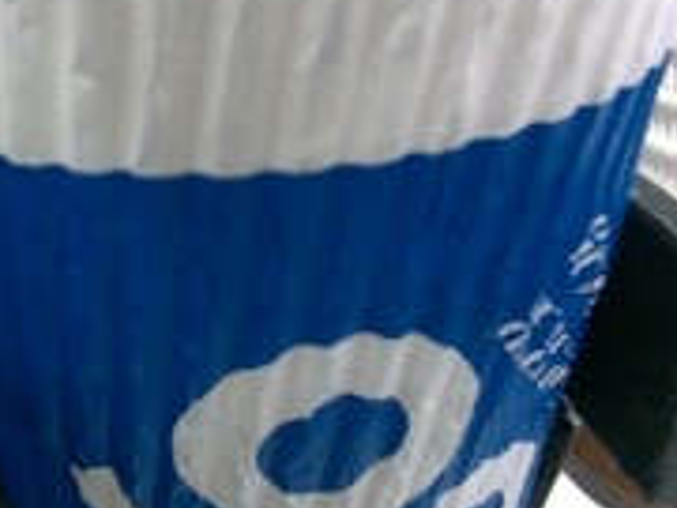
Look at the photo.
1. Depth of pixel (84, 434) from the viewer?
7.1 cm
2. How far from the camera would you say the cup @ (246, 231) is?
5.8 cm
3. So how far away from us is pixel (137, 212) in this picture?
5.6 cm
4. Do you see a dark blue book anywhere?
No
